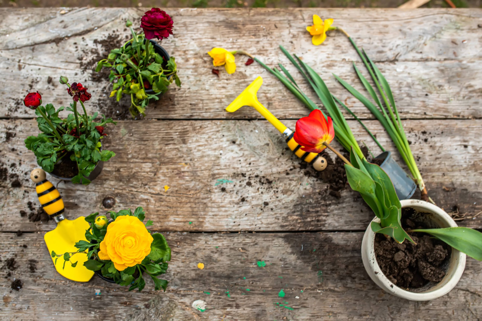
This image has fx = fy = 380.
> Is the yellow garden trowel at (62, 230) in excess of 2 metres from the lens? Return a boolean.
false
> Is the spot at (369, 88) in excess of 0.5 metres from the lens? Return a boolean.
true
> Is the spot at (178, 111) in excess of 0.4 metres from the lens? Return a boolean.
true
> Is the white ceramic pot at (432, 286) in excess of 0.3 metres from the lens? Return a boolean.
true
